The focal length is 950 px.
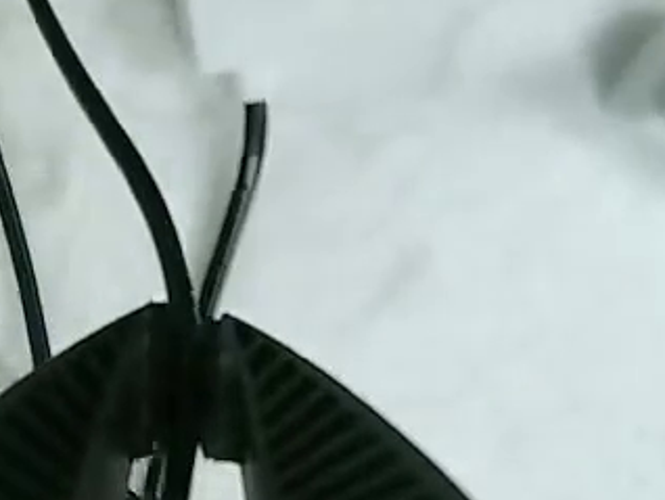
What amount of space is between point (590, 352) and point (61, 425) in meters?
0.17

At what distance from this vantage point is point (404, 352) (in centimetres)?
23.6

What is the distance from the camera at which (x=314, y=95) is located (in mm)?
216

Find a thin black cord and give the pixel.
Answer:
[101,116]

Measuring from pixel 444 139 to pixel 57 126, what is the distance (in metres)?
0.09

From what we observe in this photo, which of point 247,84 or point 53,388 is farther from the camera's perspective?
point 247,84

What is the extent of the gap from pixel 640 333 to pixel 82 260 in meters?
0.14

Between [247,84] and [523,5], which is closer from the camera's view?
[247,84]

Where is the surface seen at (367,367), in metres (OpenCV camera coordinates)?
(0.008, 0.028, 0.235)

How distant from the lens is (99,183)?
0.21 m

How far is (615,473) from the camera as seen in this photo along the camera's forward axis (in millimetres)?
254

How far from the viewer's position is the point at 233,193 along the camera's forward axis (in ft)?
0.70

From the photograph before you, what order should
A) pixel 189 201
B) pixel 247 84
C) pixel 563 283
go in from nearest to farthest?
1. pixel 247 84
2. pixel 189 201
3. pixel 563 283

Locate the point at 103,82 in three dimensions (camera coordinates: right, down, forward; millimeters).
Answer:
(-51, -37, 206)

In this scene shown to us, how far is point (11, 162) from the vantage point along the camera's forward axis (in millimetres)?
206

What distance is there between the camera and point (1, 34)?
0.652 feet

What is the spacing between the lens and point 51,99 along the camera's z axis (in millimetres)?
204

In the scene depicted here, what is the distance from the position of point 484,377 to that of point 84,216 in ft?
0.34
